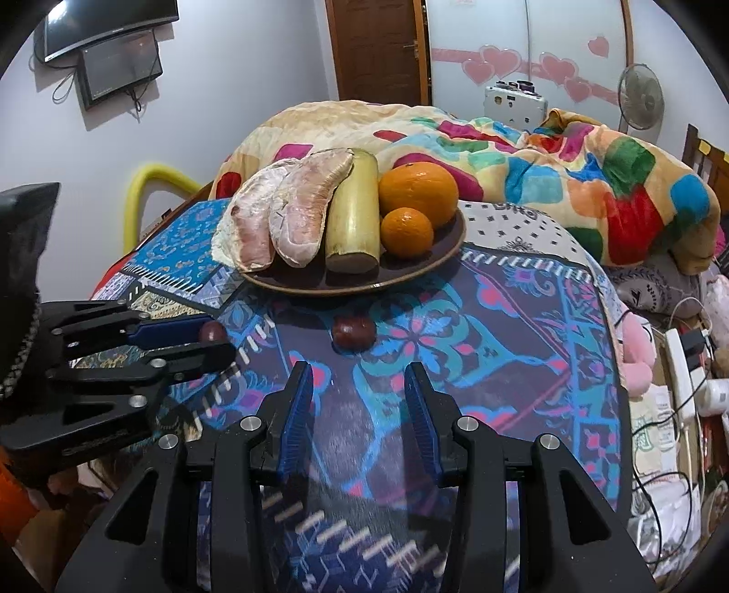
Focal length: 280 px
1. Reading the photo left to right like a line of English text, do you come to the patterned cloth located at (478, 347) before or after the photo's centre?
after
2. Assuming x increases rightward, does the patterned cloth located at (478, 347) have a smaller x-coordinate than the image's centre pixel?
no
